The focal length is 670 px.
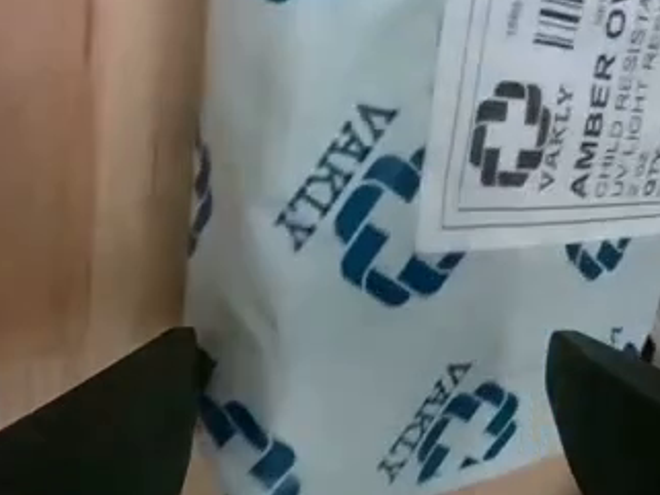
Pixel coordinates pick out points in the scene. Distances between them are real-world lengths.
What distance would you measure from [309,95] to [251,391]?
0.158 ft

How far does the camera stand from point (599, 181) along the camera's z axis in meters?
0.135

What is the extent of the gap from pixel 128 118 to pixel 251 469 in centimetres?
6.8

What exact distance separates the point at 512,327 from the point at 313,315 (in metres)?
0.048

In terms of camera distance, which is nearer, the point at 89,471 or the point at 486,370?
the point at 89,471

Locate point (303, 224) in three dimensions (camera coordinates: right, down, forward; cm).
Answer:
(-0.4, -0.3, 10.0)

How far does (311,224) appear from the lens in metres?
0.101

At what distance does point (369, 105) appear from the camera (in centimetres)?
10.0

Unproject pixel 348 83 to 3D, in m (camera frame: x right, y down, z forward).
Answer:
(0.003, -0.024, 0.097)

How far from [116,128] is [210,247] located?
3.5cm

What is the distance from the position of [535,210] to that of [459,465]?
5.5 centimetres

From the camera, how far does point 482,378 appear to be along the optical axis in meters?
0.134

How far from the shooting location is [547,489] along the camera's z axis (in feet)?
0.927

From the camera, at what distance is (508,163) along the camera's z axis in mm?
119

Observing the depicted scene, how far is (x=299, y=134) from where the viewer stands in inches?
3.78

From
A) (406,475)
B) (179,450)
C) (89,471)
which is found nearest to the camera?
(89,471)

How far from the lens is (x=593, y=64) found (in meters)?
0.124

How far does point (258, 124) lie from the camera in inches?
3.80

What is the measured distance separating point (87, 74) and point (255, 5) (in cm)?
4.1

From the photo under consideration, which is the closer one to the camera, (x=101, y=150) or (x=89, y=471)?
(x=89, y=471)

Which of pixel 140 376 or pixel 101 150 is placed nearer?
pixel 140 376

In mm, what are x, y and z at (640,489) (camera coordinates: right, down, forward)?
(38, 30, 82)

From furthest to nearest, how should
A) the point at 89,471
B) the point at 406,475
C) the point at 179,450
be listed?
the point at 406,475 > the point at 179,450 > the point at 89,471
